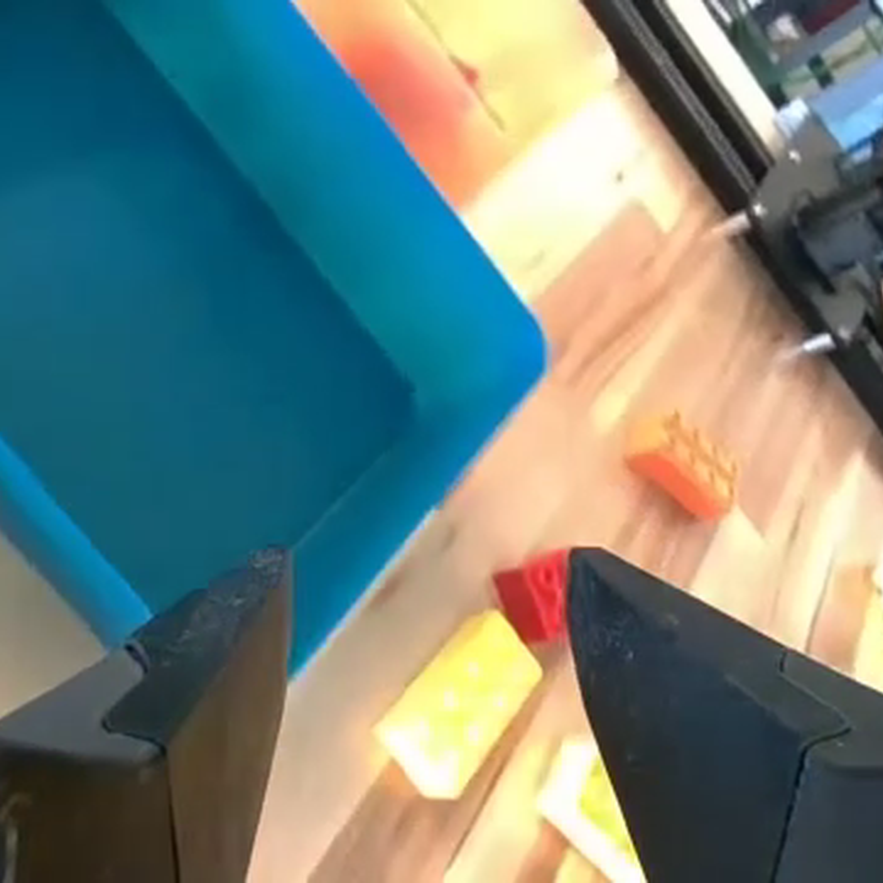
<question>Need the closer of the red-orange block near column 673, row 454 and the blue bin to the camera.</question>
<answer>The blue bin.</answer>
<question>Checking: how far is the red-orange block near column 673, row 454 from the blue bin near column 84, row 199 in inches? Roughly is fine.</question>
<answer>12 inches.</answer>
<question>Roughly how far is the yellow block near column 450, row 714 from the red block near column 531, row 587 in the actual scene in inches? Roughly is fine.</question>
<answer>3 inches.</answer>
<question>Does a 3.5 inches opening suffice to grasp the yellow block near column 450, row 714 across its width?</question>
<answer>Yep.</answer>
